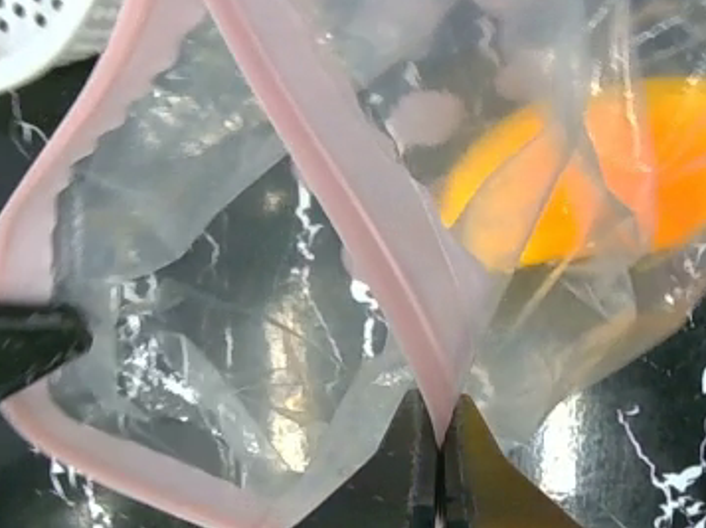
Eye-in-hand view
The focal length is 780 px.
[request] Taking 0.09 m as the threshold, is the spot at (596, 143) beyond it from the camera? Yes or no?
[reply] Yes
[request] is the spot at (673, 147) nearer to camera compared to the spot at (398, 475)
Yes or no?
[reply] No
[request] Where along the depth axis is the spot at (230, 343), counting from the camera? Report lengths in metres.
[reply] Approx. 0.277 m
[request] Distance of the spot at (596, 143) relative to the spot at (629, 438)? Report lengths in metres.
[reply] Approx. 0.217 m
[request] Is the spot at (311, 331) nearer to the camera than the spot at (629, 438), or the other way round?
[reply] The spot at (311, 331)
[request] What distance separates the spot at (297, 303) from the camera? Report lengths in metres.
[reply] Approx. 0.275 m
[request] Taking depth into account, what's the distance between the spot at (297, 303) and the spot at (673, 147)? Report lengths in metres.
[reply] Approx. 0.135 m
[request] Next, the distance between the spot at (230, 343) and the spot at (311, 331). Report lengths in metres.
[reply] Approx. 0.029 m
